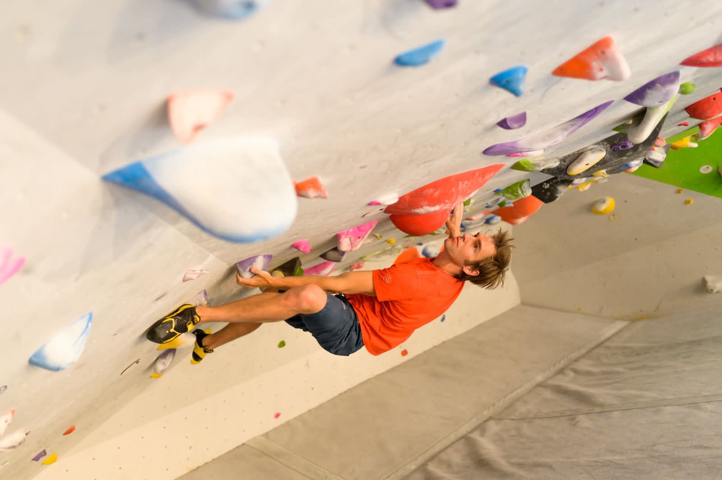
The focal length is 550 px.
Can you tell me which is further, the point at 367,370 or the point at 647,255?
the point at 647,255

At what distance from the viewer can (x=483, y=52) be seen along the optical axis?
2.20 feet

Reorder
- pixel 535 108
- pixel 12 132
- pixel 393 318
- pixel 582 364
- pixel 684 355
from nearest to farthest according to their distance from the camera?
pixel 12 132 < pixel 535 108 < pixel 393 318 < pixel 684 355 < pixel 582 364

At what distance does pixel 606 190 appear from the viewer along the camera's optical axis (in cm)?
361

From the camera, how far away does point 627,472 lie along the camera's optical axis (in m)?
1.64

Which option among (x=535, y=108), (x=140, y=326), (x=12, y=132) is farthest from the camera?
(x=140, y=326)

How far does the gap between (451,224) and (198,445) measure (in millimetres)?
1412

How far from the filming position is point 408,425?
2611mm

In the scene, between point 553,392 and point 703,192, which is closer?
point 553,392

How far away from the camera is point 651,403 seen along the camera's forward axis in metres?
2.09

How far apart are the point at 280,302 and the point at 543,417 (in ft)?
4.80

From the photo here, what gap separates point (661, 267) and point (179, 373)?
121 inches

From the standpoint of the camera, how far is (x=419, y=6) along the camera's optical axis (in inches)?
21.1

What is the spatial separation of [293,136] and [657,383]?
7.26 feet

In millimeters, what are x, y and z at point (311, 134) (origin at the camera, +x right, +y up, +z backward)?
(-62, 134, -693)

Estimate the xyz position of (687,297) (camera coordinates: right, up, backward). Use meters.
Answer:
(2.09, -0.37, -3.52)

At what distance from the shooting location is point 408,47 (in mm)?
596

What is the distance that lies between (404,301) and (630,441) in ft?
2.92

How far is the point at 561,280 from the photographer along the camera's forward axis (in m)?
4.02

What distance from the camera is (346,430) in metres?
2.58

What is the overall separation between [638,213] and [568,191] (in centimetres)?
46

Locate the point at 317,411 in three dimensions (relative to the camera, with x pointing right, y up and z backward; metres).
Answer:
(-0.22, -0.86, -2.75)

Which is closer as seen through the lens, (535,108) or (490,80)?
(490,80)
